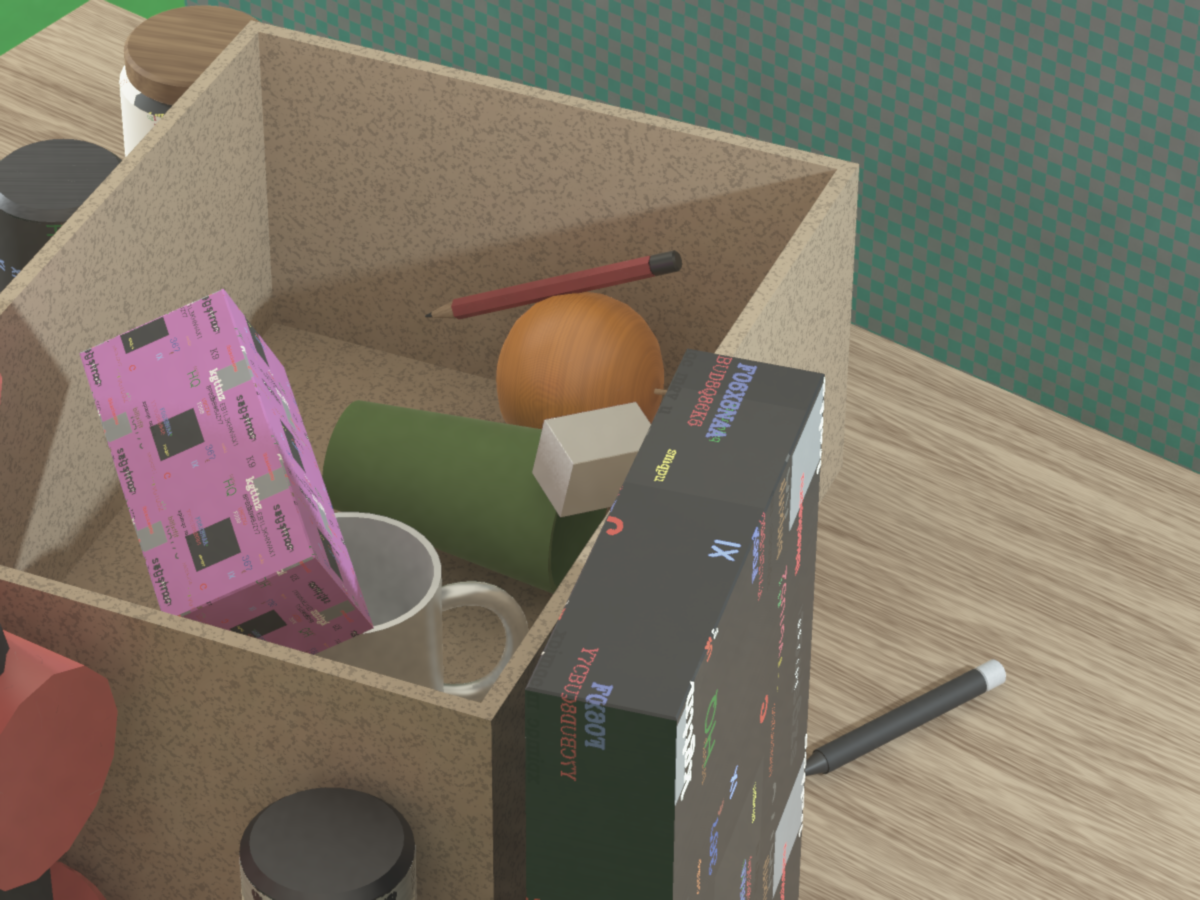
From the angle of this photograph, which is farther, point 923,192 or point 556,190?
point 923,192

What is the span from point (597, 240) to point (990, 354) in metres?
0.278

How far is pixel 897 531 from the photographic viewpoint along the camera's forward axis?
1.869 m

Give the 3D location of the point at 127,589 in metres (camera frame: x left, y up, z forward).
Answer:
(0.212, -0.063, 1.828)

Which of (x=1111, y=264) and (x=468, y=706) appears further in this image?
(x=1111, y=264)

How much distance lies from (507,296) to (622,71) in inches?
12.21

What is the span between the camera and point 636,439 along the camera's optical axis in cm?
174.2

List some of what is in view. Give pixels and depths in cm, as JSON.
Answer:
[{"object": "pencil", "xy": [561, 286], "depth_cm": 183.8}, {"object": "marker", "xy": [905, 718], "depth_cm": 175.3}]

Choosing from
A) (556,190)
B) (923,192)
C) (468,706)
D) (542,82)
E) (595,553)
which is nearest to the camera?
(595,553)

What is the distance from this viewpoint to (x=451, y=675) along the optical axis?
1.784 m

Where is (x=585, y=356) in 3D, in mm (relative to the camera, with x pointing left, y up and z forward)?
(6, 42, 1811)

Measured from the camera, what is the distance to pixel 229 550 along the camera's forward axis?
62.90 inches

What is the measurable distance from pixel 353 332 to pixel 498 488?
0.730 feet

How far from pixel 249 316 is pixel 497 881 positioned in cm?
47.1

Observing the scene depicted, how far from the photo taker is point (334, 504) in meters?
1.819

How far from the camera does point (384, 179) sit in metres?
1.907

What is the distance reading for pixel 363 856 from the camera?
4.996 ft

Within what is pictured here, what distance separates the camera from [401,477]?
1.793 m
